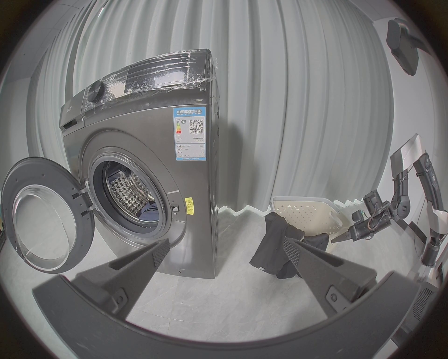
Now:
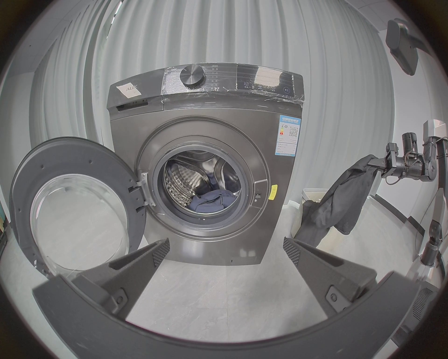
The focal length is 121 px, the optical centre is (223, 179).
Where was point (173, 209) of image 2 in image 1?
[115, 215]
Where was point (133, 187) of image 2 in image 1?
[78, 194]
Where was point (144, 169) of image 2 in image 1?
[86, 178]
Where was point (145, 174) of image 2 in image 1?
[87, 182]
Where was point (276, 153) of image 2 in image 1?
[178, 158]
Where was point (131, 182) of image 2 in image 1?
[74, 190]
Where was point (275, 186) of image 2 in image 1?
[189, 199]
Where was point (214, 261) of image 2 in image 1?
[164, 269]
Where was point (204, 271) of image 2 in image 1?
[157, 278]
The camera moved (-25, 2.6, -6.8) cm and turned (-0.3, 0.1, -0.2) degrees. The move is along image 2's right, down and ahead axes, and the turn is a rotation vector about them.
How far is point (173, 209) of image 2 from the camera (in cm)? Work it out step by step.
Match in image 1: (115, 215)
Lens distortion: too large to triangulate
Depth by eye ≈ 45.2 cm
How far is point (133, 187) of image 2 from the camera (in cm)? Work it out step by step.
Match in image 1: (78, 194)
Lens distortion: too large to triangulate
Depth by eye ≈ 33.9 cm
